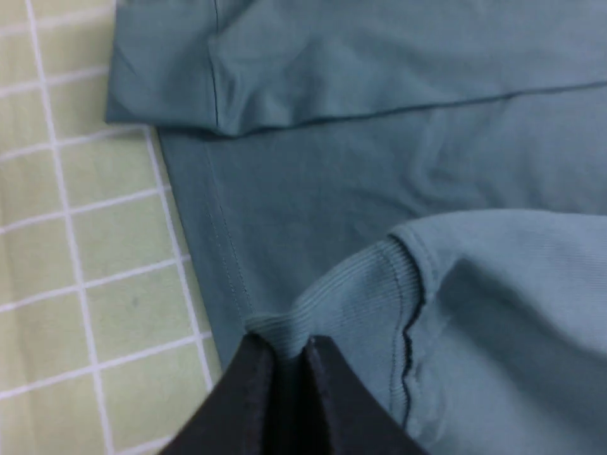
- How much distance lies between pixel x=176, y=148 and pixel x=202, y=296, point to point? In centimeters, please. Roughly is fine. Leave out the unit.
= 9
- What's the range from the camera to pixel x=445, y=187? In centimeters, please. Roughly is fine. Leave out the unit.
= 31
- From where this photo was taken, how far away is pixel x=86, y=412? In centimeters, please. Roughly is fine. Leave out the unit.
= 26
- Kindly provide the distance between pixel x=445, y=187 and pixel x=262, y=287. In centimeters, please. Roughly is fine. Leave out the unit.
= 11
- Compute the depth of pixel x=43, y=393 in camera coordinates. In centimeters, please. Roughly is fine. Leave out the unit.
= 26
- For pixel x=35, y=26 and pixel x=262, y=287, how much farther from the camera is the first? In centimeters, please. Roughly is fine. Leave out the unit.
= 5
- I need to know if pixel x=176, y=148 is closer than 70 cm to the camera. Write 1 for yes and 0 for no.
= 1
